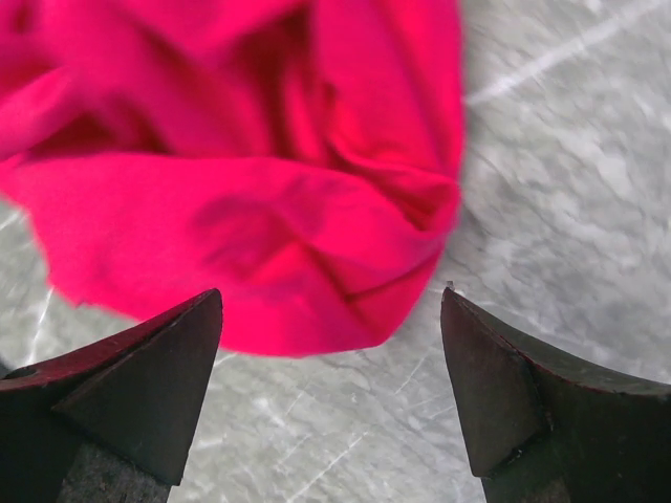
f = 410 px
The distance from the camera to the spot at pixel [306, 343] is nineteen centimetres.
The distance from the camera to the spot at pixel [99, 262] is seventeen centimetres.
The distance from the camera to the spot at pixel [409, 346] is twenty-two centimetres.
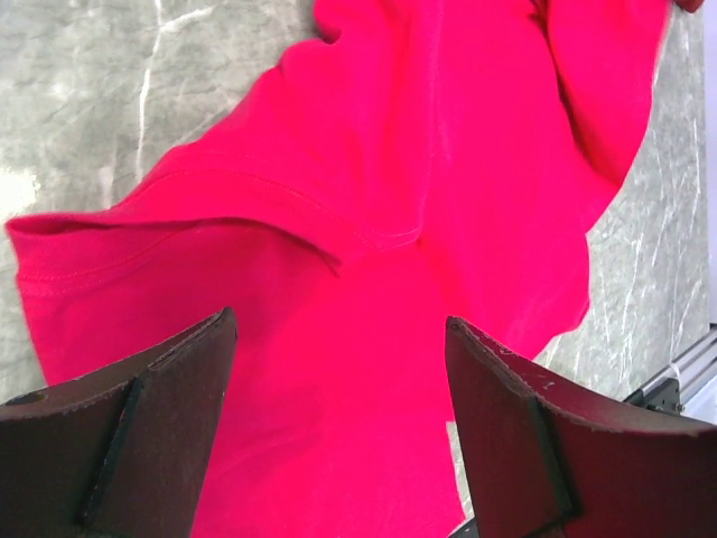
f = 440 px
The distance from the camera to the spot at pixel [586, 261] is thirty-seven centimetres.
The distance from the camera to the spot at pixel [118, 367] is ten centimetres.
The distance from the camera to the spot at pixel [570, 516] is seven centimetres.
